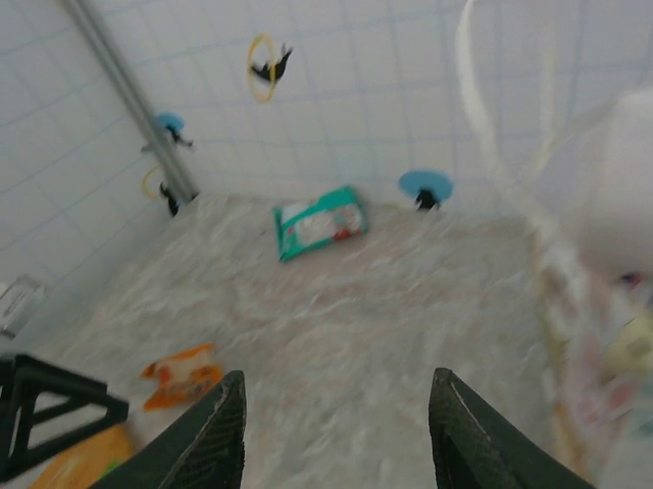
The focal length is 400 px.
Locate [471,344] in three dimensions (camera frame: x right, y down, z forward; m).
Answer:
(0.154, 0.109, 0.433)

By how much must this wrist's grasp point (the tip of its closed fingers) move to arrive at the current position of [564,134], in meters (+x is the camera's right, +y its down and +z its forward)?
(0.135, -0.099, 0.137)

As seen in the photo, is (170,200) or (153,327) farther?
(170,200)

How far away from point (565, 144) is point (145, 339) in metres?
0.577

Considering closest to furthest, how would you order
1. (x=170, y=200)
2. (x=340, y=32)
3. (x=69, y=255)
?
(x=340, y=32) < (x=69, y=255) < (x=170, y=200)

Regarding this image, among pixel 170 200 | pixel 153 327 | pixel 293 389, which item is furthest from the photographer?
pixel 170 200

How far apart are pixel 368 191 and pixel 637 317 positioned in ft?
1.897

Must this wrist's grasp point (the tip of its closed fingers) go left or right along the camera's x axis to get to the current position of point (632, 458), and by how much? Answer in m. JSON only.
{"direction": "right", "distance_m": 0.115}

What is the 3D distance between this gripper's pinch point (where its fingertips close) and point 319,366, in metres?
0.387

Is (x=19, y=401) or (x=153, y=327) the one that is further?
(x=153, y=327)

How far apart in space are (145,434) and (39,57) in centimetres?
63.6

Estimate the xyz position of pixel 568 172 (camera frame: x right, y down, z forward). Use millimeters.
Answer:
(144, -44, 240)

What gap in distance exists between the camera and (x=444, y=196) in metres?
0.630

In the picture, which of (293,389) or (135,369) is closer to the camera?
(293,389)

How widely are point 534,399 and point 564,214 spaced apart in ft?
0.673

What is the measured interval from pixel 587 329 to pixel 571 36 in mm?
395

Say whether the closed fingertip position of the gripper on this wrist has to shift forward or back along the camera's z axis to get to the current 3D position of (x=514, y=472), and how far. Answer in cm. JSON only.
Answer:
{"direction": "back", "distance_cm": 4.1}

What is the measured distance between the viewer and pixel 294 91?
0.630m

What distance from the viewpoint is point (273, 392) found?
45.6 centimetres

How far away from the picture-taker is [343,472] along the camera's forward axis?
0.370 metres

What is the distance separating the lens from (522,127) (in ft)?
1.652

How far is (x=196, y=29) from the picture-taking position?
0.635 metres

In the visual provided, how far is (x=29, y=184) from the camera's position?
2.217ft

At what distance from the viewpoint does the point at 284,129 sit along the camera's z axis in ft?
2.274

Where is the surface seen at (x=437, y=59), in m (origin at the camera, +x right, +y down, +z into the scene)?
(0.134, -0.233, 0.498)

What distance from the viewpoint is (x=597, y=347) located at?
153 mm

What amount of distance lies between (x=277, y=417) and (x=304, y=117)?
0.455 metres
